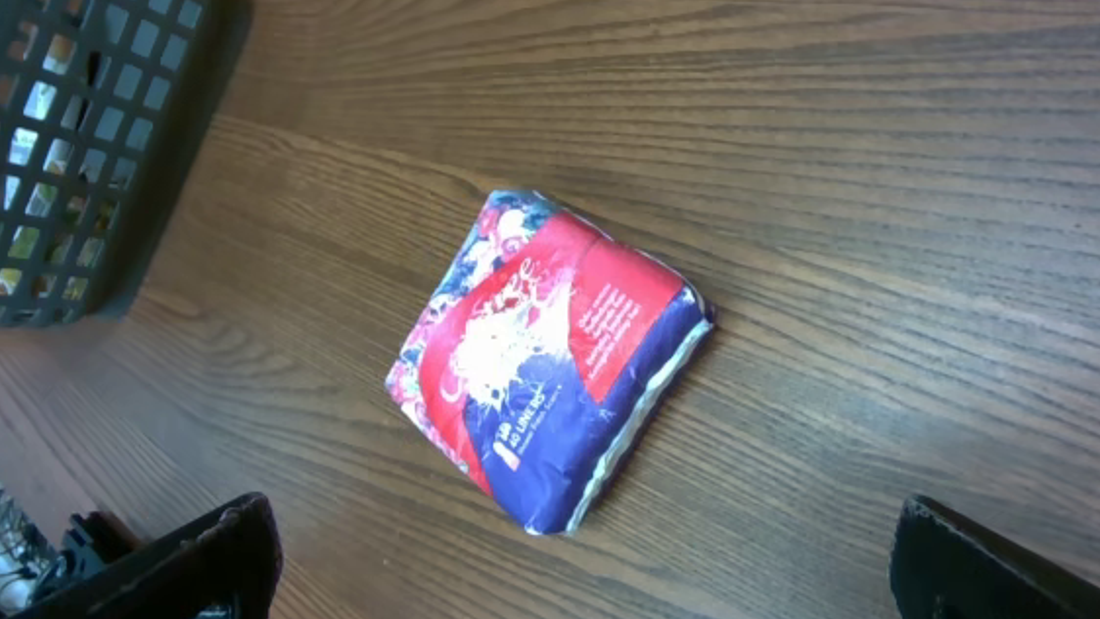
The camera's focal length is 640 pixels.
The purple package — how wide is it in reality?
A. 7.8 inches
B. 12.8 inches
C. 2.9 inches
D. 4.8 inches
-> D. 4.8 inches
